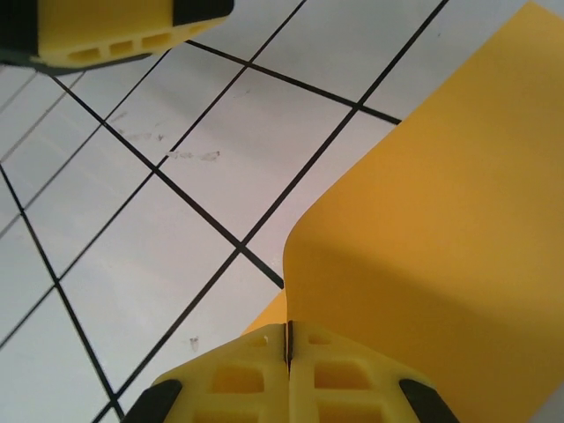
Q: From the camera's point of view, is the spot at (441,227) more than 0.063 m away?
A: yes
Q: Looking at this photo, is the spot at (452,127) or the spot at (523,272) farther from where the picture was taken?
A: spot at (452,127)
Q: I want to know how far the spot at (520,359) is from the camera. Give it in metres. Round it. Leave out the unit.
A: 0.11
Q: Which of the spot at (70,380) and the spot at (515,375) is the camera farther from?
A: spot at (70,380)
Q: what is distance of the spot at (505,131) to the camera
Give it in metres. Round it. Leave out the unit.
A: 0.15
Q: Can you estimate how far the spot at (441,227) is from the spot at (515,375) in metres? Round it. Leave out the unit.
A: 0.06
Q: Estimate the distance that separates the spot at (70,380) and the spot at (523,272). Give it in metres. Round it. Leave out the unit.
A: 0.23
